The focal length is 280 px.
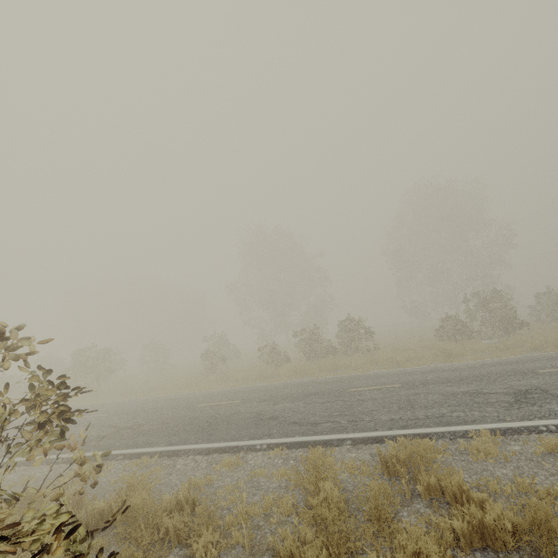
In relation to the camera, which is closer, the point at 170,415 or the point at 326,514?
the point at 326,514

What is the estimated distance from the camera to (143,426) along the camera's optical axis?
9.17m

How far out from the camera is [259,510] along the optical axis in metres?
4.26

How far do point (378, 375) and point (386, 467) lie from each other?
7.47 m

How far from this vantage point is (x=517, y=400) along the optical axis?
6.71 m

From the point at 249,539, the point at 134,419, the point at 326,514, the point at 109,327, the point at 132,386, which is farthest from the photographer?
the point at 109,327

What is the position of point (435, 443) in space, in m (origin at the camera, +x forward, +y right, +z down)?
(5.60, 3.14, 3.30)

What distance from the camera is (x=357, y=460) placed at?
5.45 meters

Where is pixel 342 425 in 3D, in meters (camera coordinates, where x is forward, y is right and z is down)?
(6.89, 1.56, 3.61)

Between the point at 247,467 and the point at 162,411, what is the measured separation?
6.29m

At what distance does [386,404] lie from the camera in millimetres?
7812

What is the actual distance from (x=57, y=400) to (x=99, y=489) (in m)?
3.32

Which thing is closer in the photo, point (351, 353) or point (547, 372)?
point (547, 372)

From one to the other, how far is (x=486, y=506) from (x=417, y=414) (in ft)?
12.4

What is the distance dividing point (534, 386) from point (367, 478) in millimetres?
5888

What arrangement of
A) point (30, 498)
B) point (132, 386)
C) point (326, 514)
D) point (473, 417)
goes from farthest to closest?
point (132, 386)
point (473, 417)
point (30, 498)
point (326, 514)

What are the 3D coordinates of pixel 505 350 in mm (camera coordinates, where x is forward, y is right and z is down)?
(14625, 11860, 3725)

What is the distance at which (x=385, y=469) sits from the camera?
477 centimetres

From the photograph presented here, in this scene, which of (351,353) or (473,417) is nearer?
(473,417)

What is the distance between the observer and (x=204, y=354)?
2105cm
